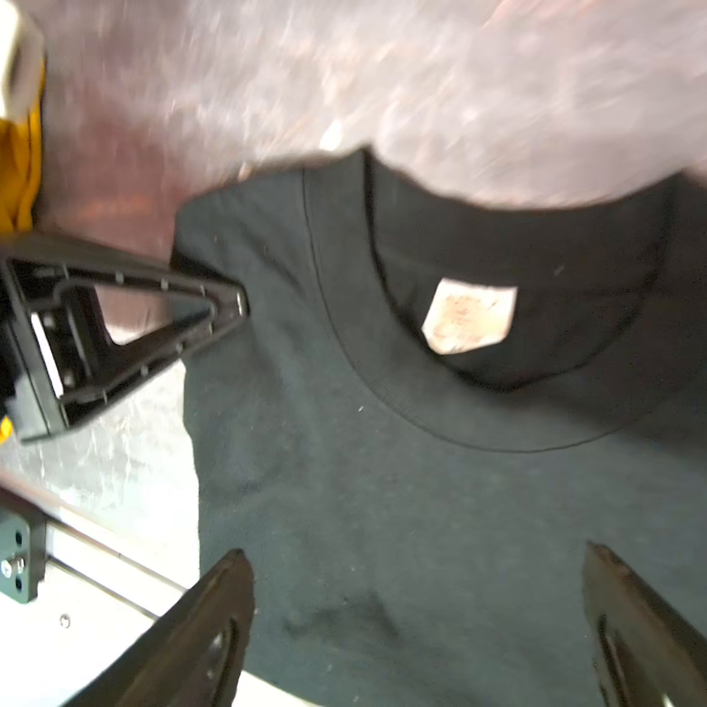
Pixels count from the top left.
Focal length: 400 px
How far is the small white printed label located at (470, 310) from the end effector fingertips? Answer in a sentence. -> From the end effector fingertips to the small white printed label located at (470, 310) it is 10.2 cm.
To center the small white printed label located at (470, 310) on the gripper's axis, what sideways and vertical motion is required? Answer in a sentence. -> To center the small white printed label located at (470, 310) on the tool axis, the gripper moves 2.4 cm right and 2.5 cm up.
